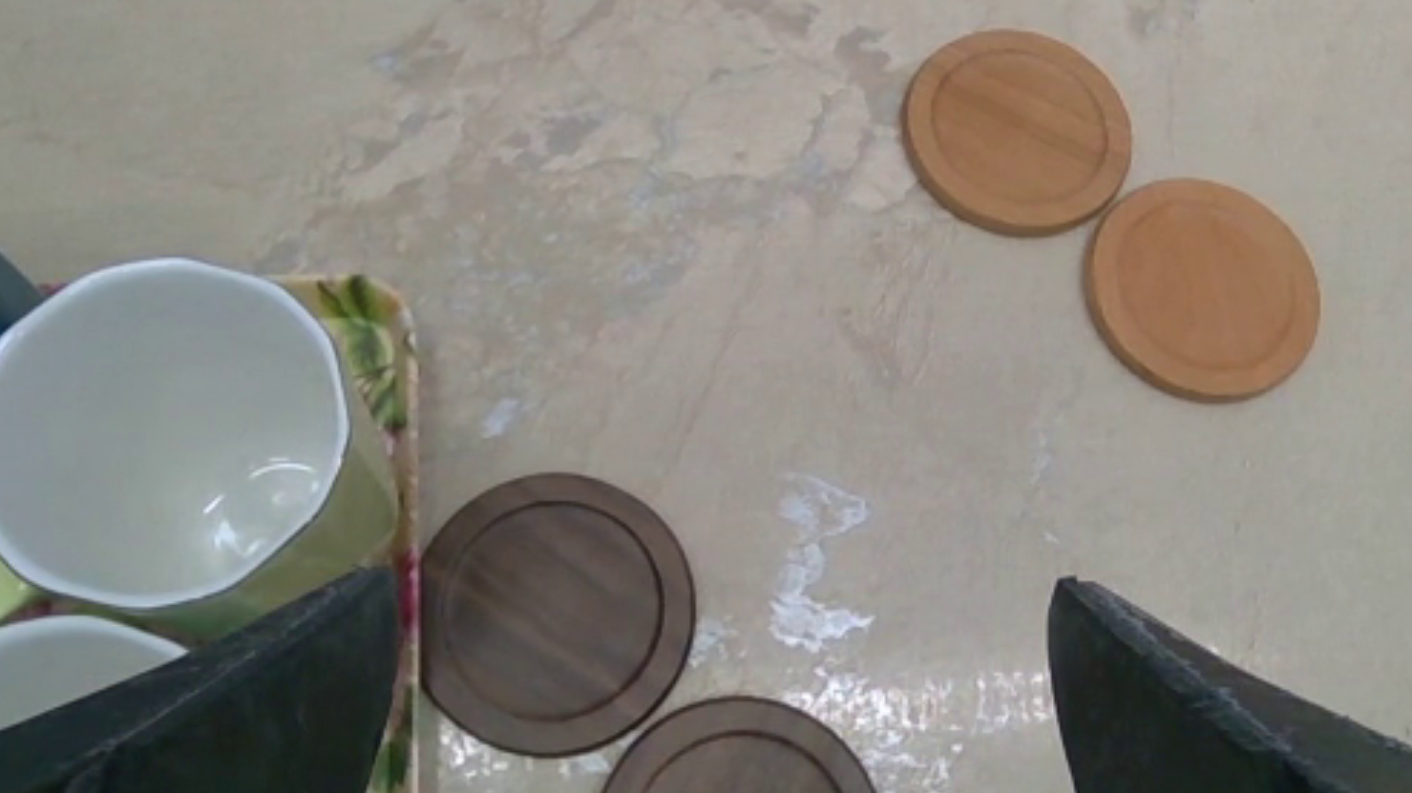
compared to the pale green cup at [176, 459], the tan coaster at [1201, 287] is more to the right in this shot.
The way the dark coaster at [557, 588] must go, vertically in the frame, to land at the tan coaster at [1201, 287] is up.
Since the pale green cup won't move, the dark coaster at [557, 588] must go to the left in the image to meet it.
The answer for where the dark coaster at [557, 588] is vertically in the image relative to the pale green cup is down.
